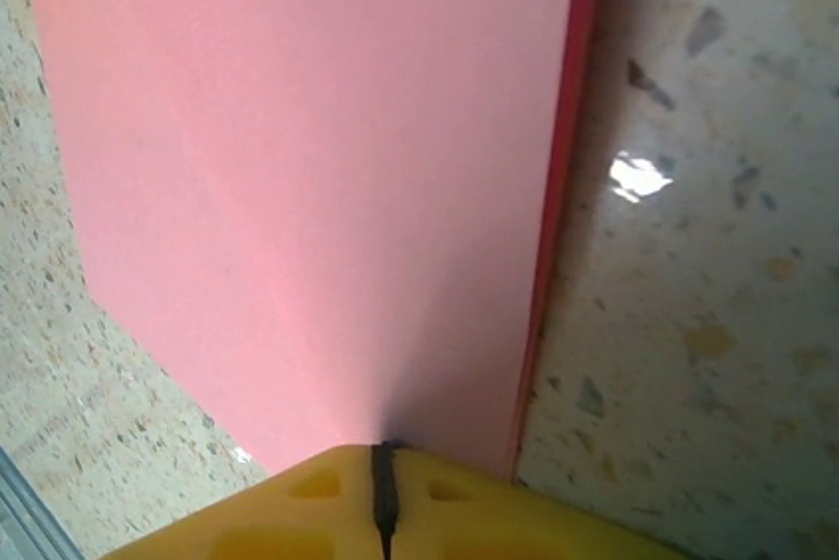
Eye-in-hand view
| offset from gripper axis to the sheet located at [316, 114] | left 1 cm; up 5 cm |
